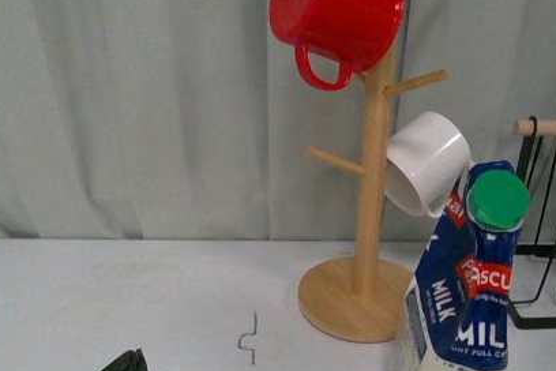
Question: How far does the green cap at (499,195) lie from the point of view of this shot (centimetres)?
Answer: 28.3 cm

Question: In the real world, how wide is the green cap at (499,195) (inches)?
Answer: 1.2 in

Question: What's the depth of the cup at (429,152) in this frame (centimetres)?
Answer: 45.9 cm

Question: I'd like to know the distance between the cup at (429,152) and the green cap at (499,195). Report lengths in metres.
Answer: 0.183 m

